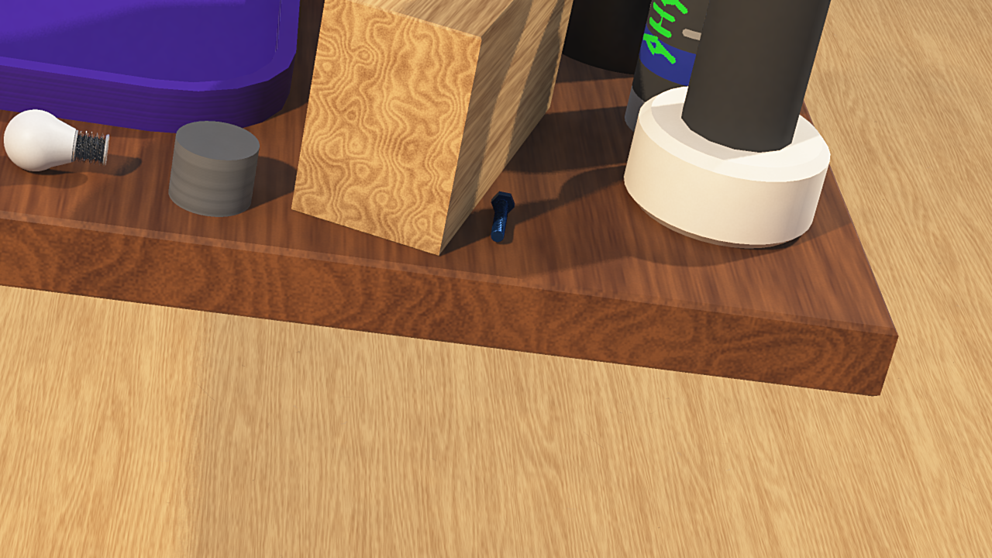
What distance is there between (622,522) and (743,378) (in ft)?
3.837

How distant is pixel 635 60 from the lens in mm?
1010

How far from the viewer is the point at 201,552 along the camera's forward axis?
187.2 cm

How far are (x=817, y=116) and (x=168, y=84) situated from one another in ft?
6.696

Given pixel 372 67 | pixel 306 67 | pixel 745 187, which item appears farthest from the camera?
pixel 306 67

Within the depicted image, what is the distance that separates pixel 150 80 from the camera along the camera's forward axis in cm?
87.8

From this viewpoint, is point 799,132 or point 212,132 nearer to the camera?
point 212,132

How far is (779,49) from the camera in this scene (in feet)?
2.828

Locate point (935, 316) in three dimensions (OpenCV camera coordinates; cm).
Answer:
(46.0, 3.9, 245.5)

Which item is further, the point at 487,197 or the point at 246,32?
the point at 246,32

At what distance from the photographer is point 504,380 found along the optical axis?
2185 millimetres

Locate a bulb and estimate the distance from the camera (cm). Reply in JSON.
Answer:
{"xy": [49, 142], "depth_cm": 82.7}

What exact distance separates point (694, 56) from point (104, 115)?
23.4 cm

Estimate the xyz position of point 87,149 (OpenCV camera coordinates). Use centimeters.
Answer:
(-14.6, -4.6, 83.5)

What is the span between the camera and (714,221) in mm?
879

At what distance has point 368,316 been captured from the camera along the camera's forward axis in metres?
0.838

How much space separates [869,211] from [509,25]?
6.090 ft

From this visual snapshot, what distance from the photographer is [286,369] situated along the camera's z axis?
6.994ft
